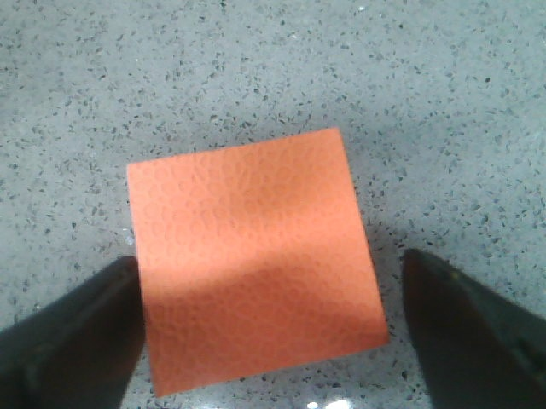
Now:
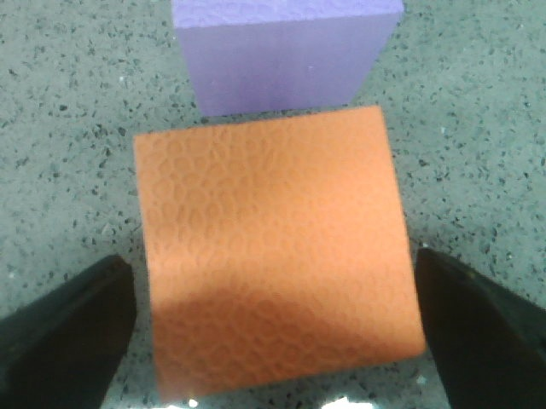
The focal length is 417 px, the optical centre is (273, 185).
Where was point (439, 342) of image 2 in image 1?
on the gripper
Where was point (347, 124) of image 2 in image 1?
moved
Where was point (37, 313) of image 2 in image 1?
on the gripper
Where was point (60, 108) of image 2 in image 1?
out of view
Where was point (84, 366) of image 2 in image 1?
on the gripper
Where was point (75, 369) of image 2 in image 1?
on the gripper
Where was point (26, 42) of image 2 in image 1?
out of view
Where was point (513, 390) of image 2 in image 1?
on the gripper
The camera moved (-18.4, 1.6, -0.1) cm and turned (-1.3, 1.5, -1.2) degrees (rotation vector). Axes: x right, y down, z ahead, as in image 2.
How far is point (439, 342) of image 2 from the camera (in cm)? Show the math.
In image 1: it moves with the camera, so can't triangulate
Estimated depth ~ 9.5 cm
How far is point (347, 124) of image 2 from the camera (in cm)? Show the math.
In image 1: it moved, so can't triangulate
Estimated depth ~ 10.9 cm
